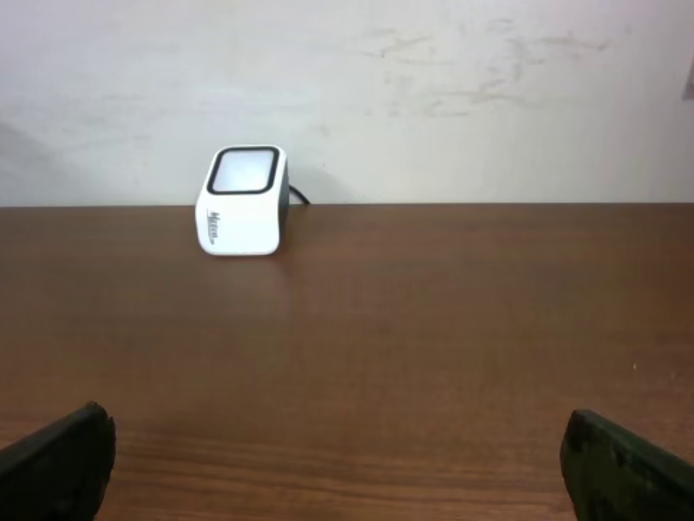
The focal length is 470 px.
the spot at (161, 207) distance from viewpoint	647mm
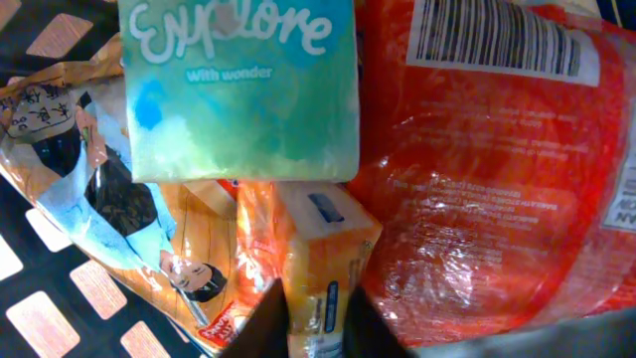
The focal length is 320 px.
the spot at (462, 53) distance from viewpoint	70mm
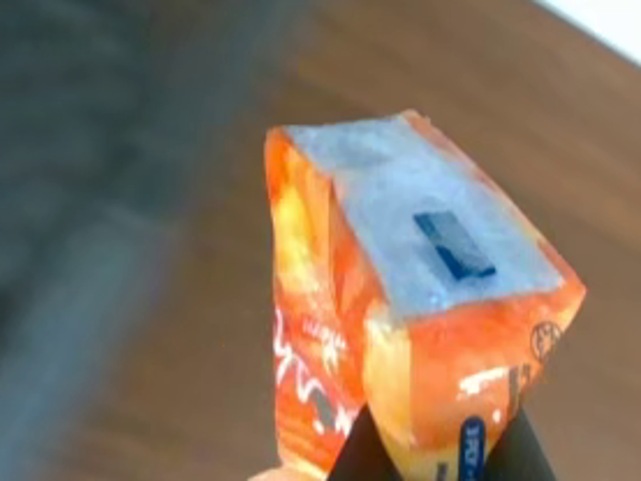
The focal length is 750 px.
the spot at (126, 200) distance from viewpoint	443mm
